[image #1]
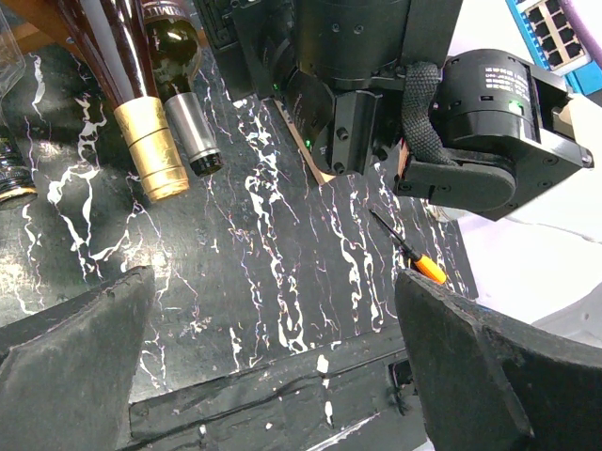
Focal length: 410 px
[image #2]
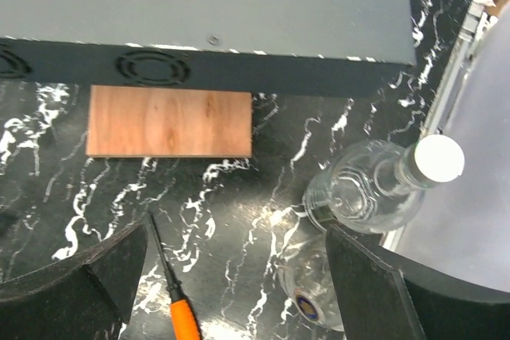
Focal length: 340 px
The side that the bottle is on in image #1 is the left.
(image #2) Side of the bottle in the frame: right.
